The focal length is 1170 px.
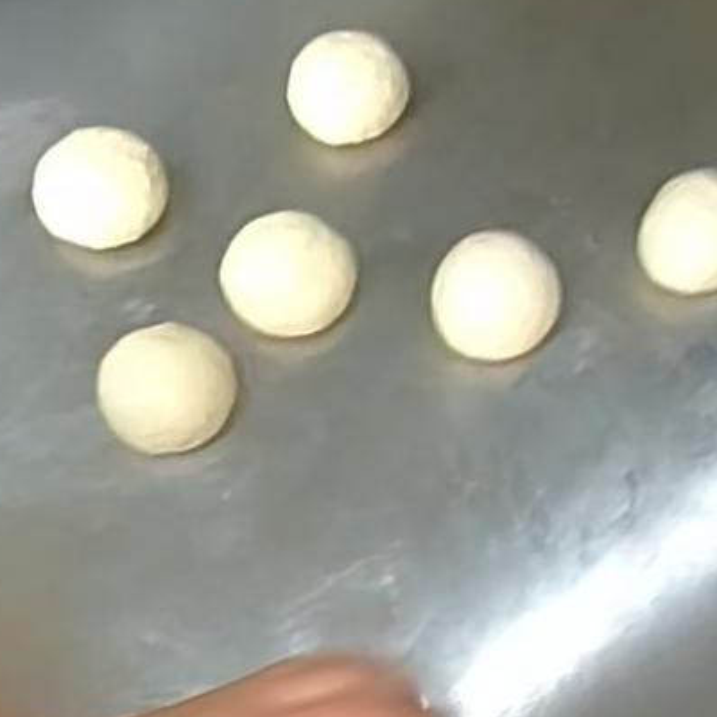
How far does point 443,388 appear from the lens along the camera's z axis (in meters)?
0.521

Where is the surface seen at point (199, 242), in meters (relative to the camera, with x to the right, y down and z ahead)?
(-0.076, -0.055, 0.565)

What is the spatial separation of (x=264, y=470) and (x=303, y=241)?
10.4 centimetres

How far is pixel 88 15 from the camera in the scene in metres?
0.671

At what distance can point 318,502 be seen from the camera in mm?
503

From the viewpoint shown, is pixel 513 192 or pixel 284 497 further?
pixel 513 192

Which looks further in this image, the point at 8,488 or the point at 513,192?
the point at 513,192

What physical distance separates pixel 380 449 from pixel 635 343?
0.419 feet

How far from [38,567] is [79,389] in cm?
8.3

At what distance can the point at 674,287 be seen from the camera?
1.740 ft

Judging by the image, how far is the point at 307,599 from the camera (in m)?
0.486

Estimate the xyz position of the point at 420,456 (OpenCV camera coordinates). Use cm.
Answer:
(2.7, 4.3, 50.8)

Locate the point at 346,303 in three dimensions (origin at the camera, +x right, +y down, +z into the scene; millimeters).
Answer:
(-5, -25, 532)

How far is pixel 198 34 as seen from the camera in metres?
0.666

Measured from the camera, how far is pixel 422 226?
569 millimetres

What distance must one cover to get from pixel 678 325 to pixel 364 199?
166mm

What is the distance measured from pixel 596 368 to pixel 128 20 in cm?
33.9

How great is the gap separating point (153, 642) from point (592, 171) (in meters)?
0.302

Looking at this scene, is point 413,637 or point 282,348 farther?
point 282,348

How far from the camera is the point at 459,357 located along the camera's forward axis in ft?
1.725

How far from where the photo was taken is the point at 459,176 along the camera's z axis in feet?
1.915
